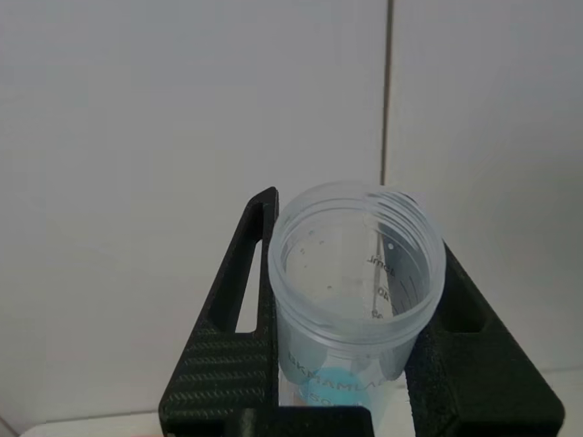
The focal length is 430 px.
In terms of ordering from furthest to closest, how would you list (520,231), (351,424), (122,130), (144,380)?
(144,380) > (520,231) > (122,130) > (351,424)

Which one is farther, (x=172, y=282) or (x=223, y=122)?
(x=172, y=282)

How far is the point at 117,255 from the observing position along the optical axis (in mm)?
328

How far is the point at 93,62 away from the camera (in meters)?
0.242

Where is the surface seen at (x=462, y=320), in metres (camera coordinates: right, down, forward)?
(0.035, 0.020, 0.085)

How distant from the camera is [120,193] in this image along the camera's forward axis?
0.966 ft

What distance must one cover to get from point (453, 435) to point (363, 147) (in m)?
0.232

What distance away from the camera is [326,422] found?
62mm

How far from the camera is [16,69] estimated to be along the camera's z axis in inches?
9.51

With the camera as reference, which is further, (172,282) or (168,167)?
(172,282)

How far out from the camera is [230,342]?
0.078 m

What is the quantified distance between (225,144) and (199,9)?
0.265 ft

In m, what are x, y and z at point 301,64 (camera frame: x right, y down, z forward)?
(0.006, -0.090, 0.247)

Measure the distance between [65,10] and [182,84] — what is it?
69mm

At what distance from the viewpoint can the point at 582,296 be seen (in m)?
0.389

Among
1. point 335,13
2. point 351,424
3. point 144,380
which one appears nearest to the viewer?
point 351,424

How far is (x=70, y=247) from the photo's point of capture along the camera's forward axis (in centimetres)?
32.1

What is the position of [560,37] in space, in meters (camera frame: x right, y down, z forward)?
(0.158, -0.106, 0.245)

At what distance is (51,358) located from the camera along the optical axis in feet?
1.319

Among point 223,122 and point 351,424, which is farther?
point 223,122

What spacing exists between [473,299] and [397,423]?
0.407 metres

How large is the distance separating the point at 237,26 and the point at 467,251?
0.806ft

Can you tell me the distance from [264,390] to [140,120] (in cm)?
23.2
